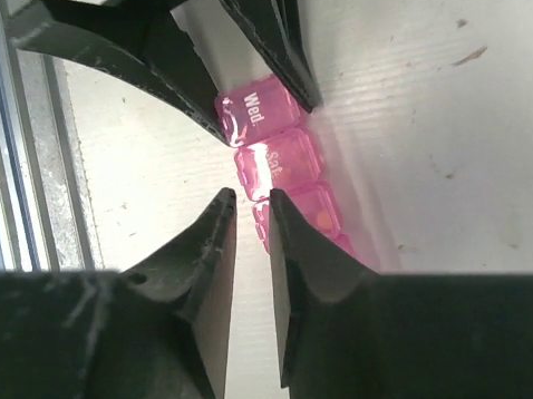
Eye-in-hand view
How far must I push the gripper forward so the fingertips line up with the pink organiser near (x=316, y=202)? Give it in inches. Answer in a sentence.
Along where the gripper points, the separation between its tips and the pink organiser near (x=316, y=202) is 1.2 in.
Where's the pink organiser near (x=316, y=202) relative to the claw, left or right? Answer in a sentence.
The side of the gripper that the pink organiser near (x=316, y=202) is on is the right.
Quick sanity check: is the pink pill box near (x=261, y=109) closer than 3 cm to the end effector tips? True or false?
False.
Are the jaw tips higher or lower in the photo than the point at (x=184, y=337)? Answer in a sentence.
The jaw tips are higher in the photo.
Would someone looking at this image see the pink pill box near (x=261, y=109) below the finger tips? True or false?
False.
